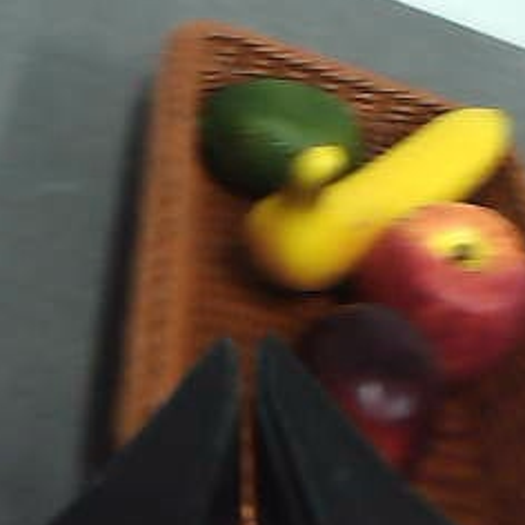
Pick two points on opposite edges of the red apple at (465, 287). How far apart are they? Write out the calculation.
Actual span ≈ 6.4 cm
Opposite edges: (396, 226), (521, 337)
Apparent span = sqrt((521 - 396)^2 + (337 - 226)^2) = 167 px
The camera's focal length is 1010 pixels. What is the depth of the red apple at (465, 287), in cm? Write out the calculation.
Depth = focal length * actual span / apparent span = 1010 * 6.4 / 167 = 38.7 cm
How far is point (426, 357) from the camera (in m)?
0.34
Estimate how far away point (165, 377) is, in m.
0.30
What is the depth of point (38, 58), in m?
0.53
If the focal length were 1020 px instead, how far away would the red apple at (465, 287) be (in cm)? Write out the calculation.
Depth = focal length * actual span / apparent span = 1020 * 6.4 / 167 = 39.1 cm
